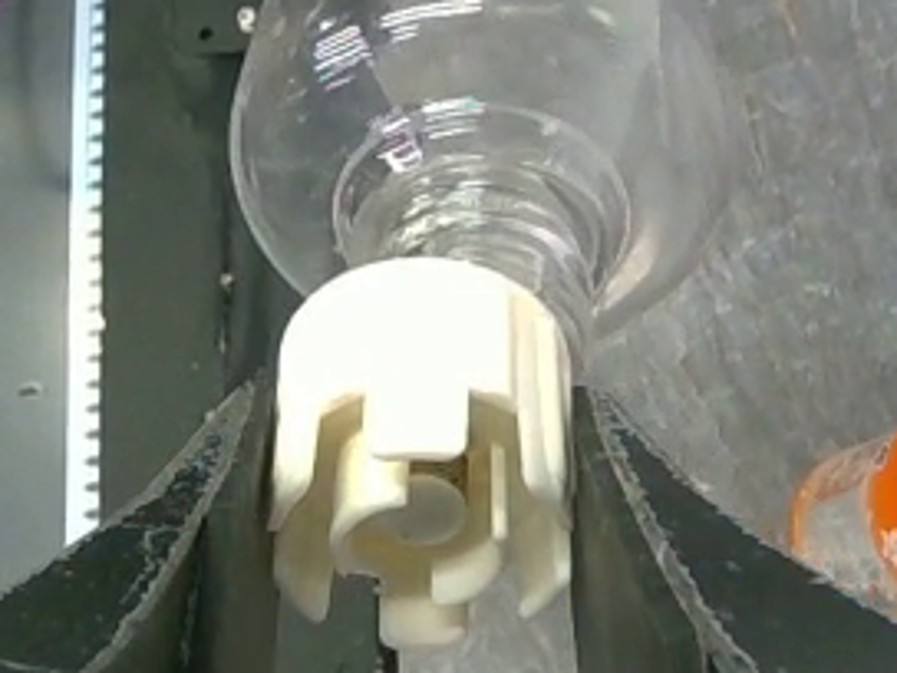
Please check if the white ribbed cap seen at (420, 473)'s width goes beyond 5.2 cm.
No
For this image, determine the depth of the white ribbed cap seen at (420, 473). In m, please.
0.123
